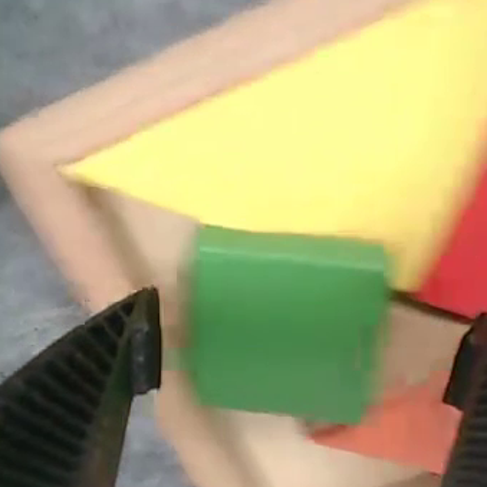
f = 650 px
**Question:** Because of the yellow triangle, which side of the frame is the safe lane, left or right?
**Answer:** left

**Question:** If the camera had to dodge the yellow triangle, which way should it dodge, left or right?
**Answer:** left

